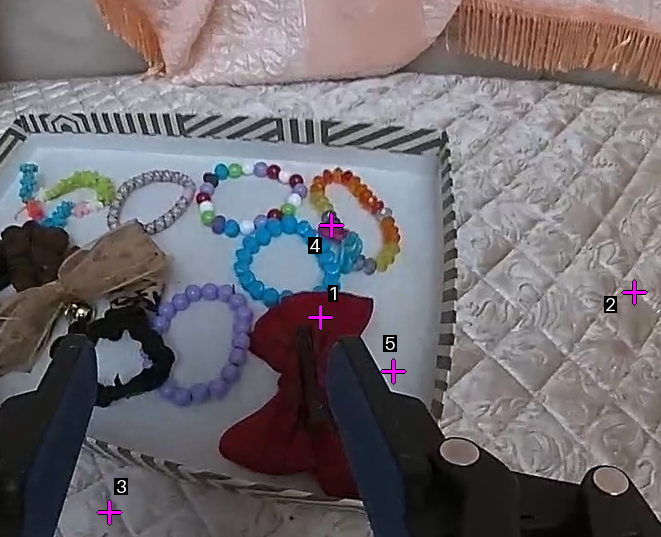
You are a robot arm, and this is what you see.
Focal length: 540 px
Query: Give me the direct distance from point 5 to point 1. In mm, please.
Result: My estimate is 47 mm.
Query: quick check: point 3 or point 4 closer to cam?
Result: Point 3 is nearer the lens.
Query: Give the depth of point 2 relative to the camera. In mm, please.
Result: Its depth is about 293 mm.
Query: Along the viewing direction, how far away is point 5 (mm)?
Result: It's about 268 mm away.
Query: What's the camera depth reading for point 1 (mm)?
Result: I'd say 270 mm.
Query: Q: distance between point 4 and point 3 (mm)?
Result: Close to 203 mm.
